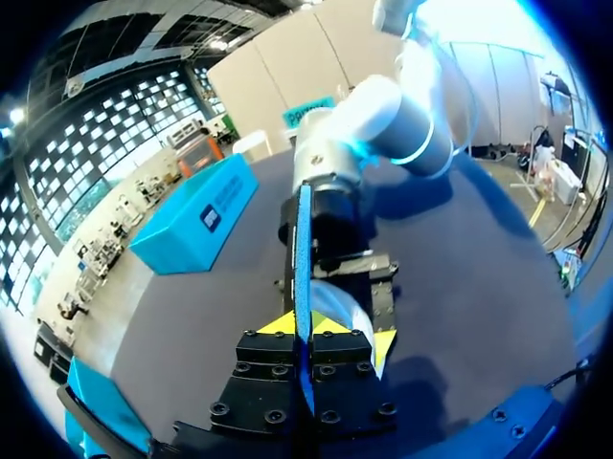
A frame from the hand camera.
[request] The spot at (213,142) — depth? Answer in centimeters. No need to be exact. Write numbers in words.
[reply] Three hundred fourteen centimetres
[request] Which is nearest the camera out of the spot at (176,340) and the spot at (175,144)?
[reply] The spot at (176,340)
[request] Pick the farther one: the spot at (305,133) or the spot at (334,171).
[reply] The spot at (305,133)
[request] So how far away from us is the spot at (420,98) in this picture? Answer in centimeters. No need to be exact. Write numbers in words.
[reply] Twenty-two centimetres
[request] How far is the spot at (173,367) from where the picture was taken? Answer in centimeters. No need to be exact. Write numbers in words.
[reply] Twenty-five centimetres
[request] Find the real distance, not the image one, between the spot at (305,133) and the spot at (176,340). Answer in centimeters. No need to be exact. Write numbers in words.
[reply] Forty-five centimetres
